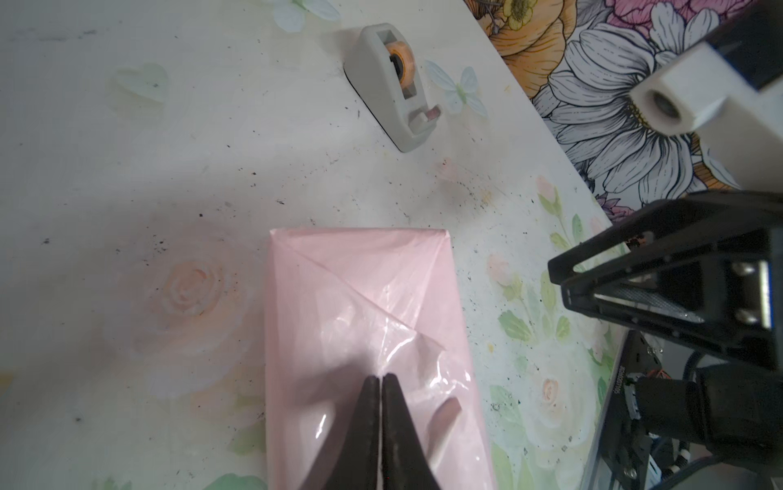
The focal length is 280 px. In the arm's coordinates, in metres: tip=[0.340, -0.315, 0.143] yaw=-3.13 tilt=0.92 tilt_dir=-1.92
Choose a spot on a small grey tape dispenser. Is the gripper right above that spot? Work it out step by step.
Small grey tape dispenser: at (390, 85)
Where the gripper would land: (304, 372)
Offset right in the image: about 0.055 m
Offset up in the image: about 0.251 m
Image right, in the arm's axes = (cos(yaw), sin(yaw)) = (cos(-3.13), sin(-3.13)) = (-1.000, -0.012)
Image up, in the arm's axes = (-sin(yaw), cos(yaw)) = (0.012, -1.000)
Move = offset right * image right + offset up * image up = 0.055 * (-1.000, -0.012) + 0.251 * (0.012, -1.000) = (-0.052, -0.252) m
Goal = tip + move = (0.340, -0.315) + (-0.052, -0.252) = (0.288, -0.567) m
Distance to move = sqrt((-0.052)^2 + (-0.252)^2) = 0.257 m
Lined up (within 0.02 m)? 0.257 >= 0.02, so no
